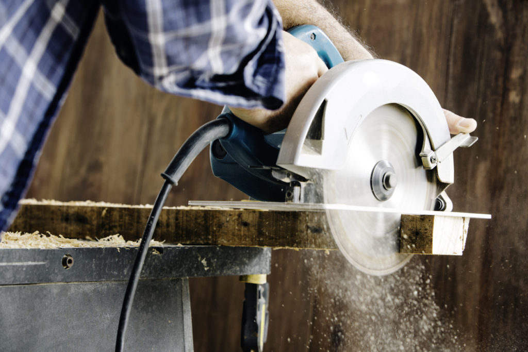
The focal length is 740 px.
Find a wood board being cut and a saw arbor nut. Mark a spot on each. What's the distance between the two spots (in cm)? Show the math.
Wood board being cut: at (227, 224), depth ≈ 82.7 cm
Saw arbor nut: at (383, 180), depth ≈ 75.7 cm
Gap in the image plane ≈ 17.0 cm
Depth gap = 82.7 − 75.7 = 7.0 cm
Straight-line distance = √(gap in the image plane² + depth gap²) = √(17.0² + 7.0²) = 18.4 cm
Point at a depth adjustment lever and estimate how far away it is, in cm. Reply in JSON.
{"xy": [444, 149], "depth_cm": 81.7}
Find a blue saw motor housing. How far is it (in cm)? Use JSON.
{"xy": [258, 147], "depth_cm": 76.6}
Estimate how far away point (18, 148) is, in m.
0.53
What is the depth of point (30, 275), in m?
0.68
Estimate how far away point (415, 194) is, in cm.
81.0
